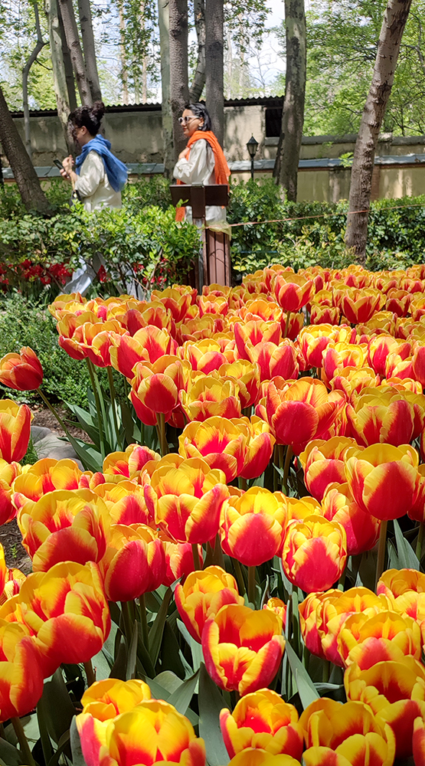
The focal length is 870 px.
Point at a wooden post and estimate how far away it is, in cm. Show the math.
Location: (209, 237)
Edge pixels: (197, 184), (218, 283)
Span in pixels = √((218 − 197)² + (283 − 184)²) = 101 px
Actual span ≈ 57.7 cm
Depth = focal length × actual span / span in pixels = 870 × 57.7 / 101 = 497.0 cm
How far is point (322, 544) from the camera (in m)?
2.11
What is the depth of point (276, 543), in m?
2.12
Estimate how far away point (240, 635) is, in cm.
204.4
